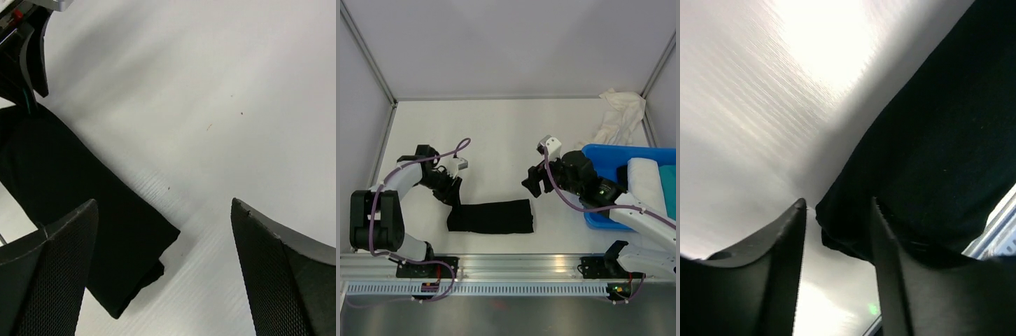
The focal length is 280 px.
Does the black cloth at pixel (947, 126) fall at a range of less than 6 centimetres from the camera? Nope.
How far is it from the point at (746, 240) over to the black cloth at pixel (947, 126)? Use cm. 12.0
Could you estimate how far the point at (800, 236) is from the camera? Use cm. 12.8
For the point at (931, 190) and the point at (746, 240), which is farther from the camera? point at (931, 190)
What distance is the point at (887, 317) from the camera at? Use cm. 10.2
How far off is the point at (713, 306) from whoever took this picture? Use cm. 5.0
